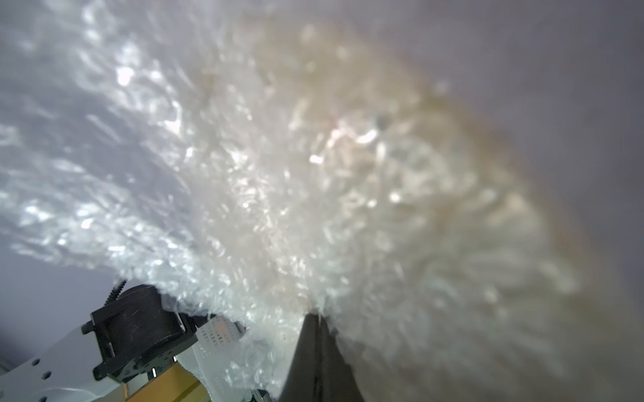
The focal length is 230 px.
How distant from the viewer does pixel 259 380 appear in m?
0.109

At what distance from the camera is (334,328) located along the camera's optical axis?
8.1 cm

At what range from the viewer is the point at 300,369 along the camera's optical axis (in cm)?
6.6

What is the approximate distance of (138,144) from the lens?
0.062 meters

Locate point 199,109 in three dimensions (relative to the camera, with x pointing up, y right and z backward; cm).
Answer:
(2.1, -3.0, -5.7)

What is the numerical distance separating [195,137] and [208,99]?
0.033 feet

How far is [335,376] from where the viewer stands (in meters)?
0.064

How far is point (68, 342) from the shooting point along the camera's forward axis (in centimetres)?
22.1

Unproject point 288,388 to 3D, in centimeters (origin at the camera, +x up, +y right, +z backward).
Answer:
(-4.8, -0.8, -6.1)

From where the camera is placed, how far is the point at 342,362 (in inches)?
2.67

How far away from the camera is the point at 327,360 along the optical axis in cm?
6.9

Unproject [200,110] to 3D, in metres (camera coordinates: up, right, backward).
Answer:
(0.021, -0.029, -0.057)

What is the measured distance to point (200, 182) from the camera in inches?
2.77

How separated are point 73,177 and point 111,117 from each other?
0.025m
